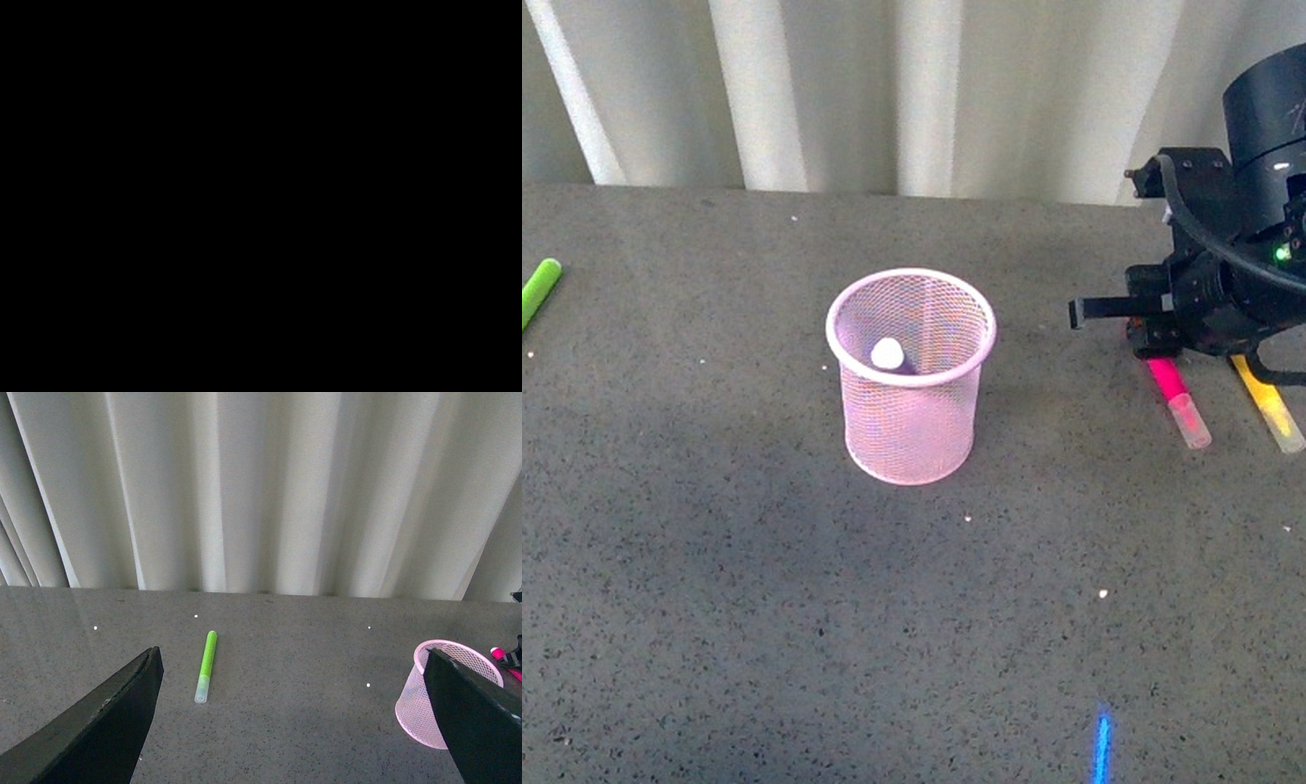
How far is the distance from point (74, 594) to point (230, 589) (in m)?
0.31

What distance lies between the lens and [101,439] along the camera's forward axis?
1.721 ft

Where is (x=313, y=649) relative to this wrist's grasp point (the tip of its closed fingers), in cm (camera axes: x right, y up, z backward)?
(7.7, -7.1, -42.5)

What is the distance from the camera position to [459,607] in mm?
649

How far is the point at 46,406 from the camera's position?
47.5cm

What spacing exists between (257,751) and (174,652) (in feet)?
0.68

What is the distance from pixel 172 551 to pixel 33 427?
27.9 centimetres

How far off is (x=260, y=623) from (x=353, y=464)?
31.6 cm

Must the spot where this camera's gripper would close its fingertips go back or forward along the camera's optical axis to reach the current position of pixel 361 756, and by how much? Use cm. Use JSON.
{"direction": "forward", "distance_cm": 27.3}

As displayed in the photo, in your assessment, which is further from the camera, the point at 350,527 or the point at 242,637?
the point at 350,527

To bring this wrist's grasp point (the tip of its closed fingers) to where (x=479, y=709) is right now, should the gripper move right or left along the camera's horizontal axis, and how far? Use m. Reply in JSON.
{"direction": "right", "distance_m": 0.044}

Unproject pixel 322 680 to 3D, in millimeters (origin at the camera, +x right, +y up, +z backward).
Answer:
(89, -127, -470)

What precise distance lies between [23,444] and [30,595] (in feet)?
0.90

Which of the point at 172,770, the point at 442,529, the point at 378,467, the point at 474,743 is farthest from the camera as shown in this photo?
the point at 442,529

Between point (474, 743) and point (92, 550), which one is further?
point (92, 550)

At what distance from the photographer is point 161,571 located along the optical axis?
0.65 meters

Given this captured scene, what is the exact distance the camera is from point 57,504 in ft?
1.80

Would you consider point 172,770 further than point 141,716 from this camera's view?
Yes

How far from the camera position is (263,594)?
2.221 ft

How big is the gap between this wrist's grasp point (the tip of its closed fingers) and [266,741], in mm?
322

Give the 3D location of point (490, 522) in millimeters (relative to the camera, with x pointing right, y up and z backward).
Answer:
(404, 123, -566)

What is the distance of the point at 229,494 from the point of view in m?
0.54

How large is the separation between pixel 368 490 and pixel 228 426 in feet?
0.88

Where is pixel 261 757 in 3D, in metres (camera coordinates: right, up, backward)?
(0.001, -0.187, -0.368)

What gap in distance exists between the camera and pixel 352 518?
618mm

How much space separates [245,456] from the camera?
515 mm

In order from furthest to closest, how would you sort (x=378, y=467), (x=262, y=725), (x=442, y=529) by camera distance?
(x=442, y=529) > (x=378, y=467) > (x=262, y=725)
